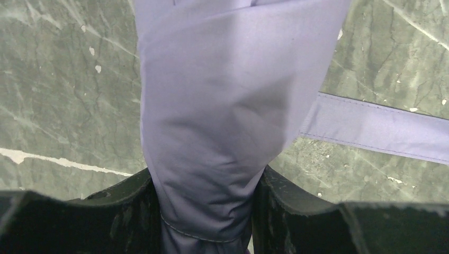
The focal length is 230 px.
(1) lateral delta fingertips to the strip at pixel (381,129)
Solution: 10.7 cm to the right
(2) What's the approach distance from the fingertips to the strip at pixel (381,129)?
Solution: approx. 1.1 cm
